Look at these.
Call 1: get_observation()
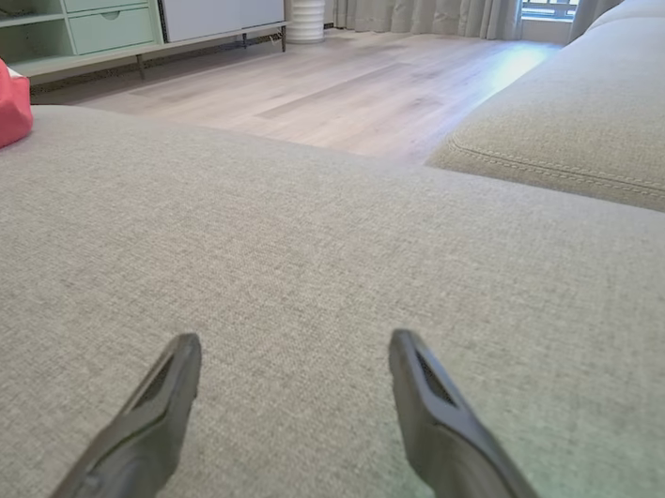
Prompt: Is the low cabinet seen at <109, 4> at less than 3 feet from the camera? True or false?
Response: False.

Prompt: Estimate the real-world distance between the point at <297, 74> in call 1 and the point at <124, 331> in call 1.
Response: 8.0 feet.

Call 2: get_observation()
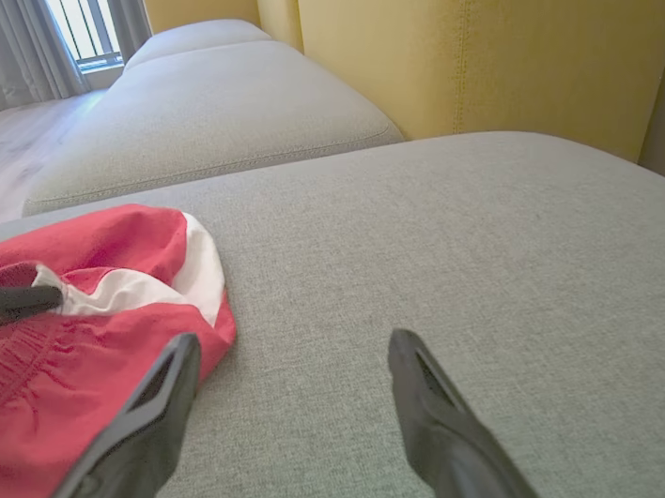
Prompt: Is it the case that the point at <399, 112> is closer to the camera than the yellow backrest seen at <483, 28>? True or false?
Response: False.

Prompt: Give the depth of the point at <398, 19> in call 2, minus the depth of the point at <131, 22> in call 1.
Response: -4.4 feet.

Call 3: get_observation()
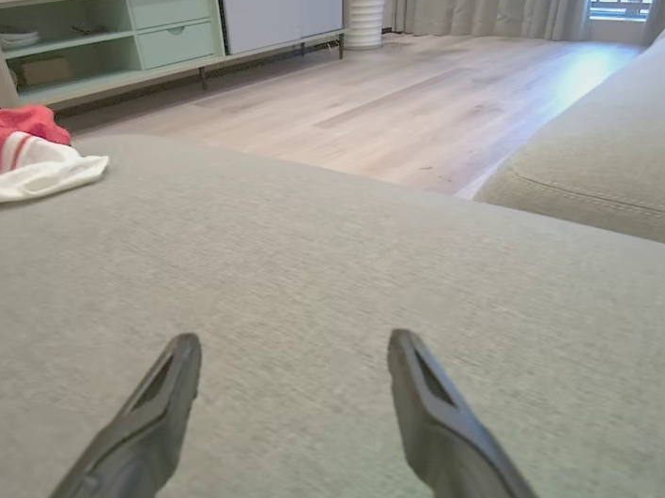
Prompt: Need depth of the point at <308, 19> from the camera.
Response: 8.9 feet.

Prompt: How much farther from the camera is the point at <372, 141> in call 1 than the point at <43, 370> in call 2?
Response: 4.5 feet.

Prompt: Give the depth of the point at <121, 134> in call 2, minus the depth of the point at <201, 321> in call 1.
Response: 1.9 feet.

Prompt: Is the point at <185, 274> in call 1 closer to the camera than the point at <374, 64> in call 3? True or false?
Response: True.

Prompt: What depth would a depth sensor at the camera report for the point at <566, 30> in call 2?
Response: 2.0 feet.

